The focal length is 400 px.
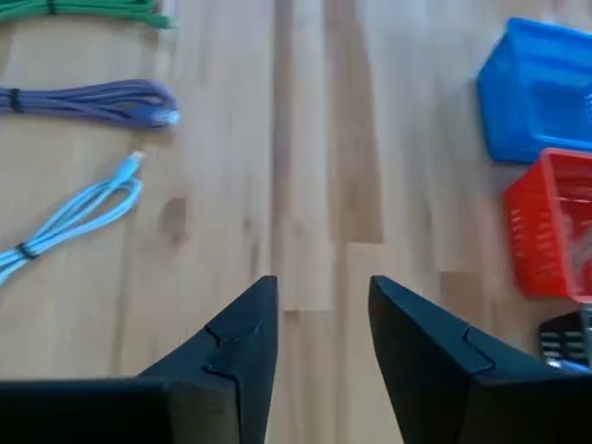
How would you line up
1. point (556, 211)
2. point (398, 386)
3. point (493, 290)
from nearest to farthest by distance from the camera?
point (398, 386), point (556, 211), point (493, 290)

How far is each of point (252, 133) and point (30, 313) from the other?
18.5 centimetres

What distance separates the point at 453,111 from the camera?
362 millimetres

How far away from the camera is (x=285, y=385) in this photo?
0.841 feet

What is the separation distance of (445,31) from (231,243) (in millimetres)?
299

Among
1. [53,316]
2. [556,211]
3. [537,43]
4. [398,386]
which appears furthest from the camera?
[537,43]

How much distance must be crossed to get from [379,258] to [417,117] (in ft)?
0.439

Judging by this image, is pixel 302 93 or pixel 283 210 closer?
pixel 283 210

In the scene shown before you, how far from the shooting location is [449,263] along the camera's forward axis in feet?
1.034

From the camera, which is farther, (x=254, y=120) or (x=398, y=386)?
(x=254, y=120)

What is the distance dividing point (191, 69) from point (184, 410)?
1.004 feet

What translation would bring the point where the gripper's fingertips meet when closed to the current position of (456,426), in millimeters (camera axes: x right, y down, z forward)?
(16, 13, -46)

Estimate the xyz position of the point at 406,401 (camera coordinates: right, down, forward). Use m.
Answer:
(0.022, 0.037, 0.082)

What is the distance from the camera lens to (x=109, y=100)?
0.885 ft

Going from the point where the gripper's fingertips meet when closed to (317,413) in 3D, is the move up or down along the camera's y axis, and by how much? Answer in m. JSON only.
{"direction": "down", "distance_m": 0.104}

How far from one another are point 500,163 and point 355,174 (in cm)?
14.3

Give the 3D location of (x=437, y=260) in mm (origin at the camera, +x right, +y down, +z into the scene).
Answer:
(110, 30, 313)

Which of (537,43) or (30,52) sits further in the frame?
(537,43)

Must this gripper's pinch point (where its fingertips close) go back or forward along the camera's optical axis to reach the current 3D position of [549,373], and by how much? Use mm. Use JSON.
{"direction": "back", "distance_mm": 50}

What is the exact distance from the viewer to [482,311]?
311mm

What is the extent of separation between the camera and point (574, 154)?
0.999 ft

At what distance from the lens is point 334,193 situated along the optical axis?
1.002 feet

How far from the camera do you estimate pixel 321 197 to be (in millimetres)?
301

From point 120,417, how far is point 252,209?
0.824ft

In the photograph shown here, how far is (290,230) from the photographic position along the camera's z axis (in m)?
0.287

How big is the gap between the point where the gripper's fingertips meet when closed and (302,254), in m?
0.175

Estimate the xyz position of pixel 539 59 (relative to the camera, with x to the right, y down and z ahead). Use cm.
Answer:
(22.2, -14.8, 36.6)
